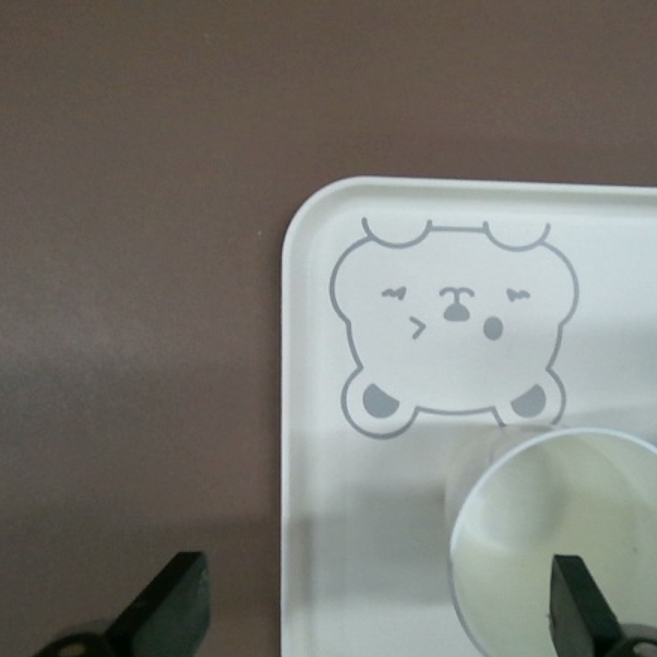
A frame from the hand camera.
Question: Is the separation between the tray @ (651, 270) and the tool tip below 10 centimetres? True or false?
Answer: false

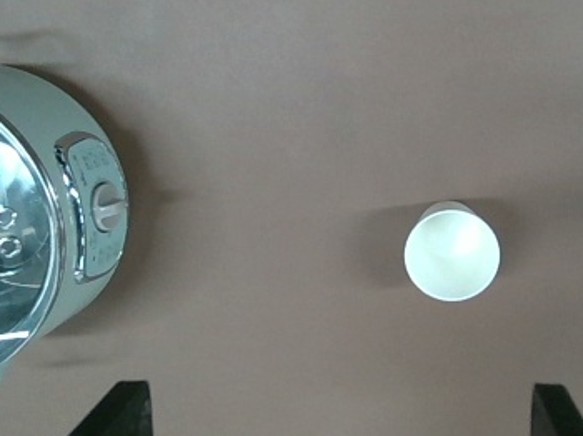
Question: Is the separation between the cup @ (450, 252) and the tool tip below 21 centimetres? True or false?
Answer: false

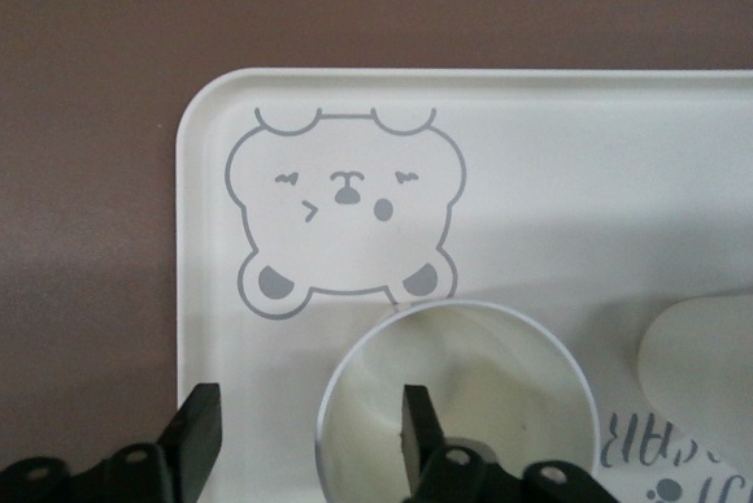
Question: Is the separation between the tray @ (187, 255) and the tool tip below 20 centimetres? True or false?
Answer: true

